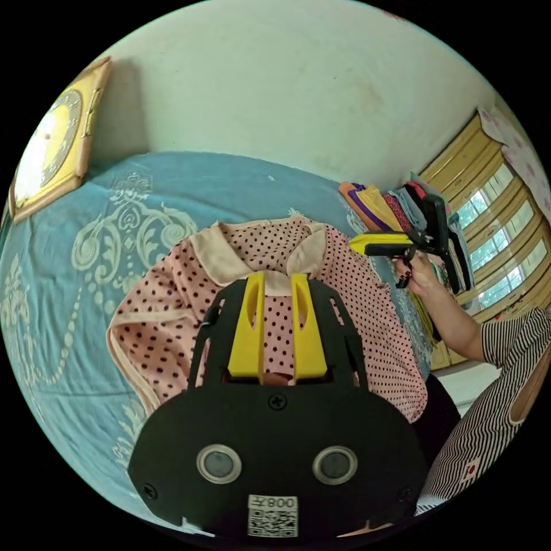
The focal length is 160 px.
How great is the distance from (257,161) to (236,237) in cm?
39.0

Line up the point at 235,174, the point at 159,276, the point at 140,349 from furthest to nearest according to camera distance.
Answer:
1. the point at 235,174
2. the point at 159,276
3. the point at 140,349

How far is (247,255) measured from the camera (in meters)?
0.294

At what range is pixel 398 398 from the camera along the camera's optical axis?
28.1cm

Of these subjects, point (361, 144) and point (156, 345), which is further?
point (361, 144)

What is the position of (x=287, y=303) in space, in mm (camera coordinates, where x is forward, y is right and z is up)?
(277, 15, -43)

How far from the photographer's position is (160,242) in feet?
0.745

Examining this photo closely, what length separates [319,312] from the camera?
0.088 metres

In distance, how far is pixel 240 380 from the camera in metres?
0.060

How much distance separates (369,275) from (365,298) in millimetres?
90

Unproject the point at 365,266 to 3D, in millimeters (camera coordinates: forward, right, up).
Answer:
(445, 265, 38)

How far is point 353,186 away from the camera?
690 mm

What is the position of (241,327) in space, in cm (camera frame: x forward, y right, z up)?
(7.9, -1.9, -2.5)

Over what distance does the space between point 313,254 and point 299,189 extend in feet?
0.958

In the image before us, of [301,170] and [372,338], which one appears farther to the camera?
[301,170]

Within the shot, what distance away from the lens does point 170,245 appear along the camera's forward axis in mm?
233

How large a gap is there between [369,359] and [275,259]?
299 millimetres

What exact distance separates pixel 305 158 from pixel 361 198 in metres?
0.317

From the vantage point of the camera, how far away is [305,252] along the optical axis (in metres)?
0.357

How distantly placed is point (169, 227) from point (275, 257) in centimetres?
20.9

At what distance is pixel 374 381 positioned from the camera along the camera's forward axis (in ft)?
0.912

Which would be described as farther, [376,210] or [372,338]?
[376,210]

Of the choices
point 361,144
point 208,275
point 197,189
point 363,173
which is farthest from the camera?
point 363,173
